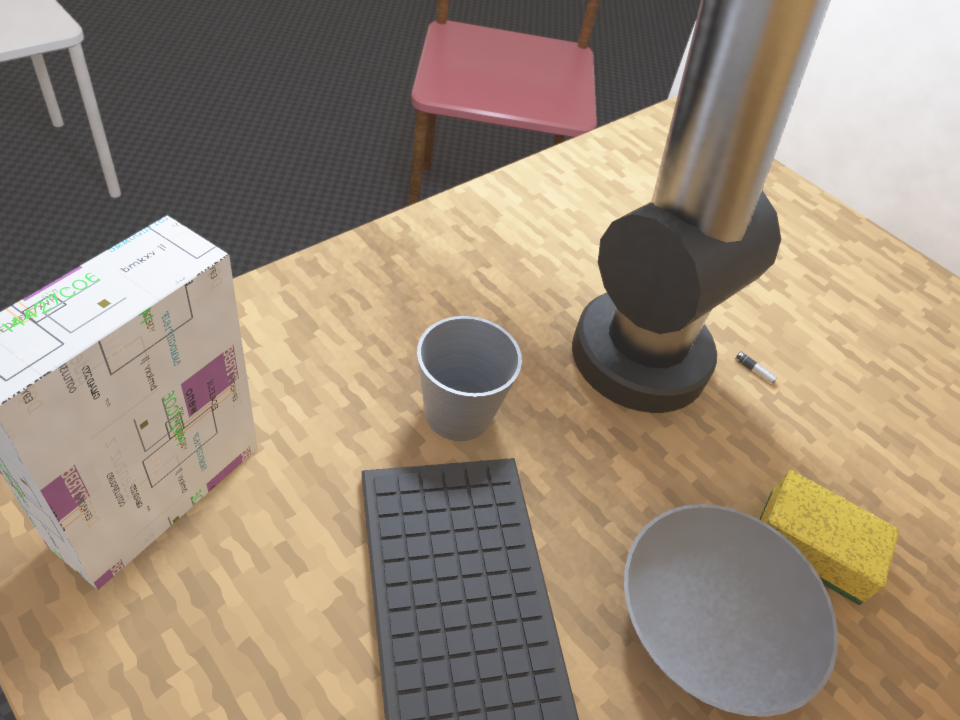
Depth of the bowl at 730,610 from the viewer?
596 millimeters
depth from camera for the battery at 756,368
765 millimeters
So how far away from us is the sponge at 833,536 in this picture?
612 millimeters
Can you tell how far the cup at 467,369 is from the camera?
689 millimeters
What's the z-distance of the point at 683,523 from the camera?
615 millimeters
